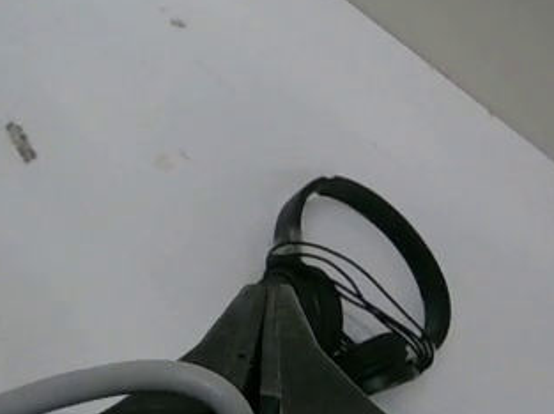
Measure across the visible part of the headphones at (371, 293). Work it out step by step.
Actual span ≈ 15.3 cm
Edges: (295, 193), (427, 366)
Span in the image = √((427 − 295)² + (366 − 193)²) = 218 px
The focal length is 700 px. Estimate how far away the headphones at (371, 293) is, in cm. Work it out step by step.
Distance from the camera = focal length × actual span / span in the image = 700 × 15.3 / 218 = 49.1 cm
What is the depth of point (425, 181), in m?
0.612
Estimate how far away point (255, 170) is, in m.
0.539
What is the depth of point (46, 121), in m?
0.478
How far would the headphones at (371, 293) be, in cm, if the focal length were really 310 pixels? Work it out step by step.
Distance from the camera = focal length × actual span / span in the image = 310 × 15.3 / 218 = 21.8 cm
